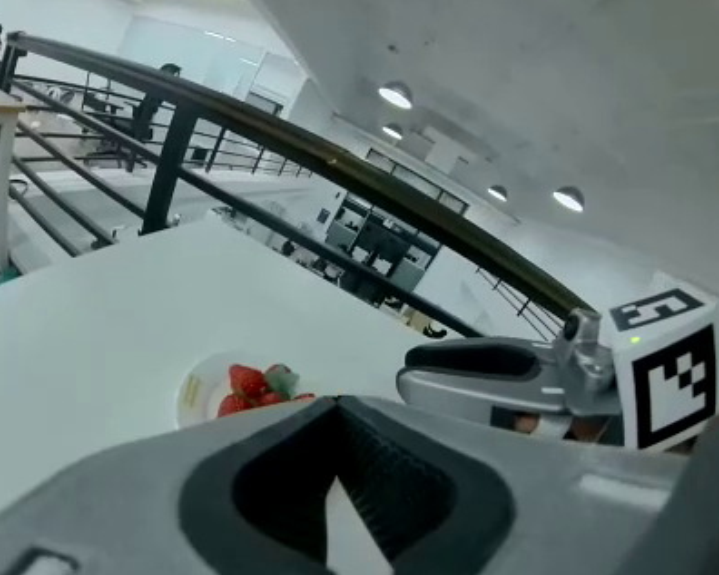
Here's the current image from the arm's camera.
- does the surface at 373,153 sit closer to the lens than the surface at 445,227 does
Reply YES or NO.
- NO
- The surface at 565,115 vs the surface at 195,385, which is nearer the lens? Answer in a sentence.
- The closer one is the surface at 195,385.
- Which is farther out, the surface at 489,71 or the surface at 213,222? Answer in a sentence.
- My answer is the surface at 489,71.
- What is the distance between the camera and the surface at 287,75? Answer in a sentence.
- Its depth is about 4.73m.
